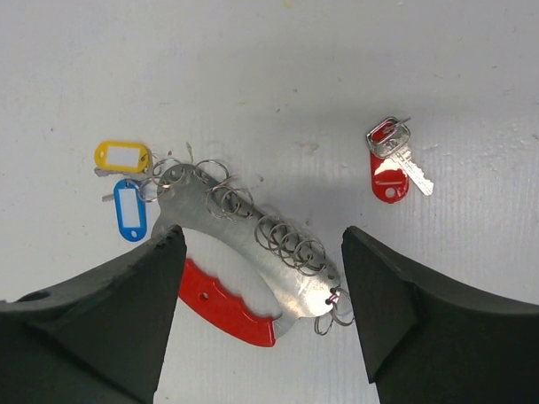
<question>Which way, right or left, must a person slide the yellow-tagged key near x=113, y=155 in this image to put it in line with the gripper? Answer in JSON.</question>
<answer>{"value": "right"}</answer>
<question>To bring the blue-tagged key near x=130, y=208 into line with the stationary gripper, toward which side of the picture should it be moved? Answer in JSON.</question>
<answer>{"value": "right"}</answer>
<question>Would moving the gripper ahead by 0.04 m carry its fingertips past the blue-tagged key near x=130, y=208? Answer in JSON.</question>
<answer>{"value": false}</answer>
